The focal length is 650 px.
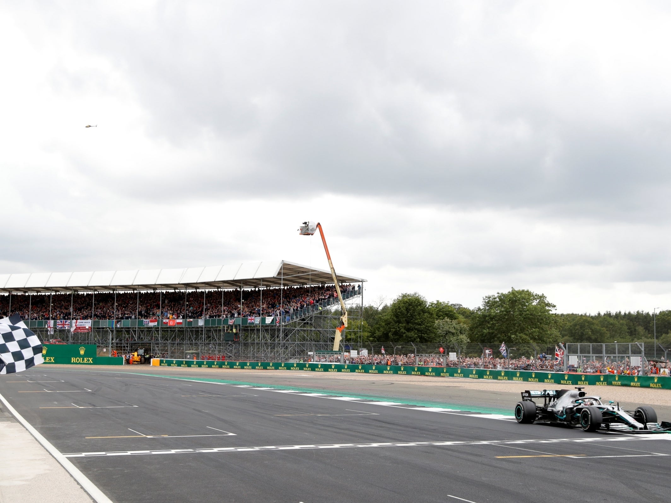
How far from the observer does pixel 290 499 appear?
850 centimetres

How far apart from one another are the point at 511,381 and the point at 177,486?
3533cm

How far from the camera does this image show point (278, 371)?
185 feet

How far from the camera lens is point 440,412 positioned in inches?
834

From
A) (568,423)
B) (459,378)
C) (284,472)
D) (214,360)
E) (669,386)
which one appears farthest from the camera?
(214,360)

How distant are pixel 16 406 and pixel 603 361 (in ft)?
97.8

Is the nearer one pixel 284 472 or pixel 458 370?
pixel 284 472

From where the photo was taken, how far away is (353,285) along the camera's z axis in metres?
72.0

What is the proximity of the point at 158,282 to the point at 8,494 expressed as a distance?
6407 centimetres

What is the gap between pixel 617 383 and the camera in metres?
35.3

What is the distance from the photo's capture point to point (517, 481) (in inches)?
388

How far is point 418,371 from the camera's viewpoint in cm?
5016

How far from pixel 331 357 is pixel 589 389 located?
1162 inches

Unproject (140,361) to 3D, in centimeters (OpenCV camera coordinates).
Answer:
(-1989, 1124, 6638)

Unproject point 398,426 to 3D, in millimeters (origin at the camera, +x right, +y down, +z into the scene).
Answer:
(1674, 4633, 17203)

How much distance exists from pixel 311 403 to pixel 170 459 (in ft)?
42.4

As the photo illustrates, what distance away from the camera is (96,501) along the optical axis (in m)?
8.06

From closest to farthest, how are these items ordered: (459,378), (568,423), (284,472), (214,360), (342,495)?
(342,495) < (284,472) < (568,423) < (459,378) < (214,360)

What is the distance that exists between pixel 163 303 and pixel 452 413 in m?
60.6

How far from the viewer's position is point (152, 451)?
12.4 m

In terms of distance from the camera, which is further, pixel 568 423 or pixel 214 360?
pixel 214 360

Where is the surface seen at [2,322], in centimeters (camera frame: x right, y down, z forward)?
(-788, 168, 1536)

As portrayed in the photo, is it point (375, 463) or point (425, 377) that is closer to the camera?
point (375, 463)
